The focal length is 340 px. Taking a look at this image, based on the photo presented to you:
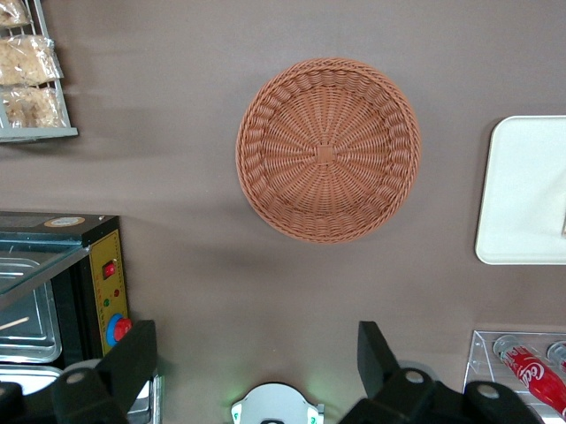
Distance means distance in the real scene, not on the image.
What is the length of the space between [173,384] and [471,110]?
797 millimetres

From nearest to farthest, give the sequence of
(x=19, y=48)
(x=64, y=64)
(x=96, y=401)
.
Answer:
(x=96, y=401) → (x=19, y=48) → (x=64, y=64)

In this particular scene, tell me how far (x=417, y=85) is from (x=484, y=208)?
0.251 m

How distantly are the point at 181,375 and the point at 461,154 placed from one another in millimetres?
710

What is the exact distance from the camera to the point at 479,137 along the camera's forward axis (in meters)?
0.583

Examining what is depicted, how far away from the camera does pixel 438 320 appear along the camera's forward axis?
67.8cm

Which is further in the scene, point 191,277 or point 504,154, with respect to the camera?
point 191,277

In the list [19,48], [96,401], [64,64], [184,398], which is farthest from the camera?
[184,398]

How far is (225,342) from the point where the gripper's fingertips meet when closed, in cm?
59.6

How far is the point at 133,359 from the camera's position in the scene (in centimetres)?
12.6

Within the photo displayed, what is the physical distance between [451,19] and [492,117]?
6.78 inches

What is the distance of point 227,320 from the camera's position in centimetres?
69.6

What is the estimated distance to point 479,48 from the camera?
0.547m

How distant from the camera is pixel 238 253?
2.153 feet

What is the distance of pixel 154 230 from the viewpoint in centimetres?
65.1

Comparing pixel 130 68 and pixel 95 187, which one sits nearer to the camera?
pixel 130 68

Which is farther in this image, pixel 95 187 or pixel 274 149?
pixel 95 187

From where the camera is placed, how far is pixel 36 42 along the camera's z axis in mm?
538

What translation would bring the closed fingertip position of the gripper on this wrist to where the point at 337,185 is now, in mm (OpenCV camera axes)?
(103, -108, 439)

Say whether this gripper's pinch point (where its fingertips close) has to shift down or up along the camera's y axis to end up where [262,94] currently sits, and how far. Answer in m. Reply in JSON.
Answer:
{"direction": "up", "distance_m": 0.241}

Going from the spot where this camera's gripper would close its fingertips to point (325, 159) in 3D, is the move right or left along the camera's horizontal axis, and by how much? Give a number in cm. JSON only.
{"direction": "right", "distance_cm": 8.2}

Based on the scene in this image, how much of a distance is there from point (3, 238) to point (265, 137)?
44.6cm

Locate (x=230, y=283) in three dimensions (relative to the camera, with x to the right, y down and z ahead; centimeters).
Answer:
(-10.8, 13.2, 67.4)

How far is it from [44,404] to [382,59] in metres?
0.599

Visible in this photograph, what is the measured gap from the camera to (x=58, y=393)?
9.8 centimetres

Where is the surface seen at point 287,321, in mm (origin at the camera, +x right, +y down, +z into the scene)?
(5, 211, 691)

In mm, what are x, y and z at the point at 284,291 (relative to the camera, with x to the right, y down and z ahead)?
(-2, 146, 674)
